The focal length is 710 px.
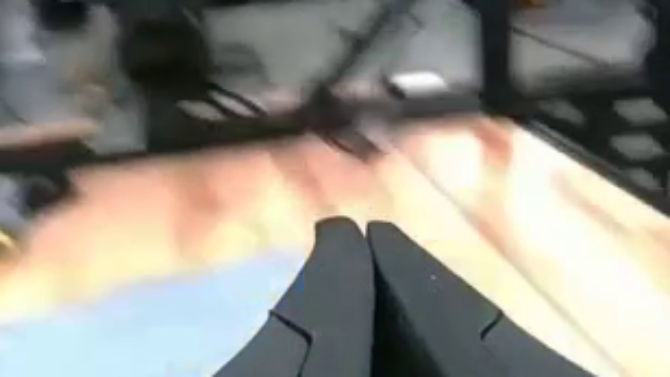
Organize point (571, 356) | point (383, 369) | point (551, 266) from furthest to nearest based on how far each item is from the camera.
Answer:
point (551, 266) → point (571, 356) → point (383, 369)

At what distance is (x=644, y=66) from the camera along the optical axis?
2.950 feet

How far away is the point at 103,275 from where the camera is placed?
0.483 m

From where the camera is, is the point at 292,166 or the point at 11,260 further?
the point at 292,166

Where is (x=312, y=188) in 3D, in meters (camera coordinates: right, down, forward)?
(-0.020, -0.001, 0.597)

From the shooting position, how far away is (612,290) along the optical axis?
1.446 ft

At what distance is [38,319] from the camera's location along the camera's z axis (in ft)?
1.392

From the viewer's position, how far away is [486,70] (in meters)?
0.800

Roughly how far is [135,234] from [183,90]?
8.46 inches

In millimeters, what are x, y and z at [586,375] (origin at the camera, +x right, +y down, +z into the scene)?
(22, 16, 64)

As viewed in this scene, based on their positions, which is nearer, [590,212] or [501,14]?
[590,212]

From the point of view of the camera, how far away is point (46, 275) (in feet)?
1.595

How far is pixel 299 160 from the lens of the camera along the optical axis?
661mm

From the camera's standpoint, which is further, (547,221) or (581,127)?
(581,127)

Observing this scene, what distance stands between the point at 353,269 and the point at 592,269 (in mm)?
411

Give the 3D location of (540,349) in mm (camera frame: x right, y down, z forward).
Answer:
(19, 15, 68)

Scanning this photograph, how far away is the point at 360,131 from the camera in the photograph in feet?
2.369

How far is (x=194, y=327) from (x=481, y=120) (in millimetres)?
425

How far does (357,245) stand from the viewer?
0.096 m

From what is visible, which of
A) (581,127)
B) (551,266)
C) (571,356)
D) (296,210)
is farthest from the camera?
(581,127)

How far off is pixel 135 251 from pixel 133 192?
0.113 m

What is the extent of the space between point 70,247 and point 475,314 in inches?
19.53

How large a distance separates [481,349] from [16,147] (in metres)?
0.734
